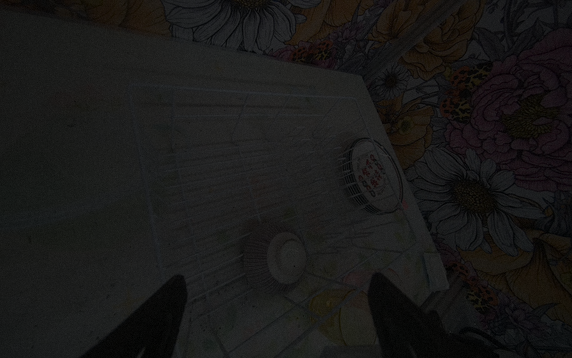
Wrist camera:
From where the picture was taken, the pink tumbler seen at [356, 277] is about four hundred forty-nine millimetres away.
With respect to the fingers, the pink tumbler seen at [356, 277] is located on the right.
